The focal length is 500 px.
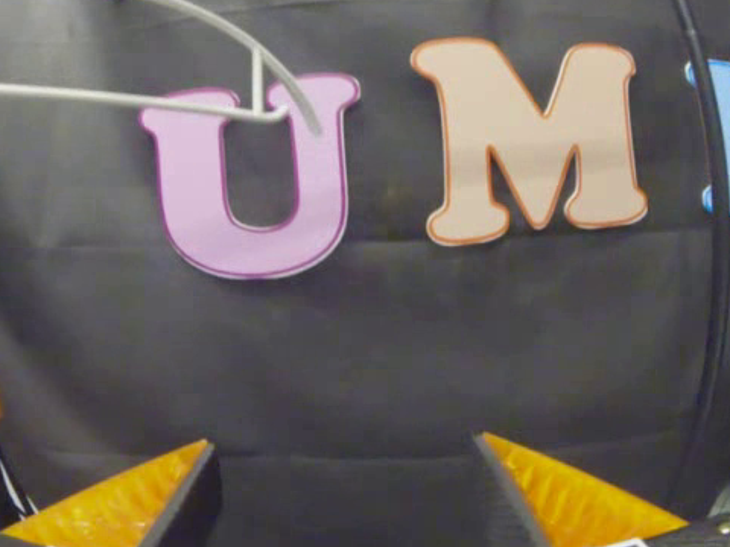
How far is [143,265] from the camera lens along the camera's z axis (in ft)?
1.952

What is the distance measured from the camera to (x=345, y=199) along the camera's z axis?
0.613 meters

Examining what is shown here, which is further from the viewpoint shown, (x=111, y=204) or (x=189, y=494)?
(x=111, y=204)

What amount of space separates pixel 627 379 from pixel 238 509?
25.20 inches

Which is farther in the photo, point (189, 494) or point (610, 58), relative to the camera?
point (610, 58)

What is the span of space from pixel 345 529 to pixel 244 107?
2.396ft

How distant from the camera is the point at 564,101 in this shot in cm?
60.2

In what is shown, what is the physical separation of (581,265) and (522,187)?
0.154 metres

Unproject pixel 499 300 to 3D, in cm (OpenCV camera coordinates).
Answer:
(18.3, 4.2, 64.4)

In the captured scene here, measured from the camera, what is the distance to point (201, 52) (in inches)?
23.28

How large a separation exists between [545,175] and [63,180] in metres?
0.665

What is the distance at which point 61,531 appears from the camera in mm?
81

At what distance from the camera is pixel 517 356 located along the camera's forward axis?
0.656 metres

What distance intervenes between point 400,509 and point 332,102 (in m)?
0.680

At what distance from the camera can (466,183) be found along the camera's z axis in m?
0.615

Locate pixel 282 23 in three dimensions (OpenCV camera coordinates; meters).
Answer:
(-0.111, -0.388, 0.582)

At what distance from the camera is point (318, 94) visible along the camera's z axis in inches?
23.09

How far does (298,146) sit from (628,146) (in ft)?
1.563

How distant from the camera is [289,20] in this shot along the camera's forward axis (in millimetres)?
581

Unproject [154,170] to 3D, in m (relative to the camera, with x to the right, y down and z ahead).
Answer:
(-0.276, -0.151, 0.586)

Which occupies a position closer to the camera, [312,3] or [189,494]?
[189,494]
